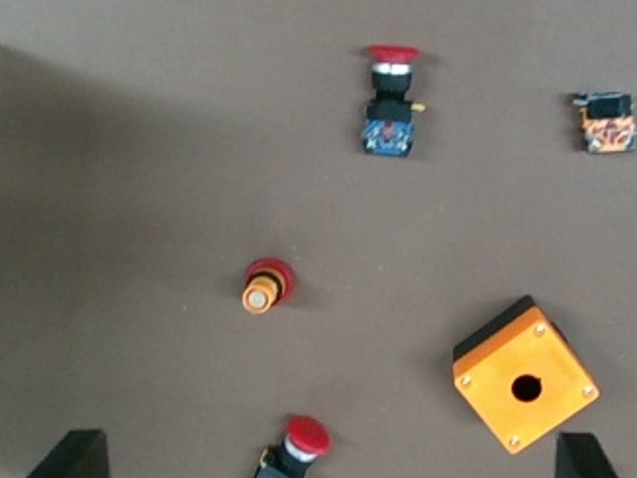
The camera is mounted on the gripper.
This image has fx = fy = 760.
Operator: How far is the surface at (x=353, y=412) away from the surface at (x=536, y=228) (cm)? Use a full sentence.
Robot: In the real scene, the surface at (x=353, y=412) and the surface at (x=536, y=228) are separated by 20.8 centimeters, point to point.
Operator: Taking depth into account, what's the distance between the surface at (x=634, y=102) and the surface at (x=479, y=134) (cm)? Use a full sentence.
Robot: The surface at (x=634, y=102) and the surface at (x=479, y=134) sit about 11.6 centimeters from each other.
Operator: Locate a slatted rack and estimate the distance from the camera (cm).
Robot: I can't tell, because I don't see any slatted rack.
Operator: Give the pixel coordinates of a red push-button.
Robot: (x=289, y=465)
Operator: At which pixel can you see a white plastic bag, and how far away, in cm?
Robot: I can't answer that: there isn't a white plastic bag in the photo.
